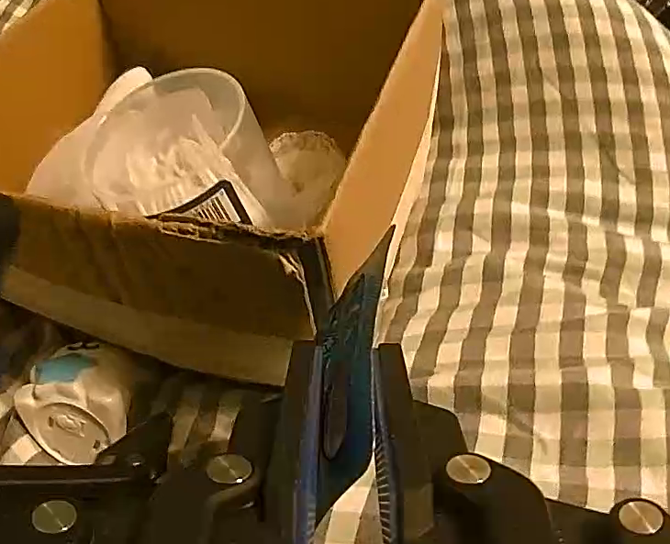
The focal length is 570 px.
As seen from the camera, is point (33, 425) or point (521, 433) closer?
point (521, 433)

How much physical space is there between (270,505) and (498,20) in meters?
0.330

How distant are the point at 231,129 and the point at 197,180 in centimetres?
2.0

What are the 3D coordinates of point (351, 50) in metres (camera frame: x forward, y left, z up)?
(0.300, -0.009, 0.123)

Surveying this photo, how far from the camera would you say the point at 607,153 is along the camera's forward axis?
272 millimetres

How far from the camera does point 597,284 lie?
22.7 cm

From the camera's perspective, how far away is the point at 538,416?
18.5 cm

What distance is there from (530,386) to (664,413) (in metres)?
0.050

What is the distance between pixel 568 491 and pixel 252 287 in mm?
119

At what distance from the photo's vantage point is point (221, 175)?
0.576 feet

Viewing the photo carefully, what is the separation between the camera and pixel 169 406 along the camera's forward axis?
0.780 ft

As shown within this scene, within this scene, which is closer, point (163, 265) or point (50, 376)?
point (163, 265)

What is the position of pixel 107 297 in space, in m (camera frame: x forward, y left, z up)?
(0.199, 0.084, -0.011)

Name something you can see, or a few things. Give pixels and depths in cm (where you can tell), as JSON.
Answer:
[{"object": "box", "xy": [197, 258], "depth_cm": 16.2}, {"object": "grey-and-white checked cover", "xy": [602, 239], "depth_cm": 24.5}, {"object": "flat teal packet", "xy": [350, 331]}, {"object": "clear plastic container", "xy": [170, 147]}]

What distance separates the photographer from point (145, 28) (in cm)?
32.4

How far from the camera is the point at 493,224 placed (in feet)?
0.880

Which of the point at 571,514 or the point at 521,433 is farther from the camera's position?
the point at 521,433

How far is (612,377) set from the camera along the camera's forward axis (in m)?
0.183
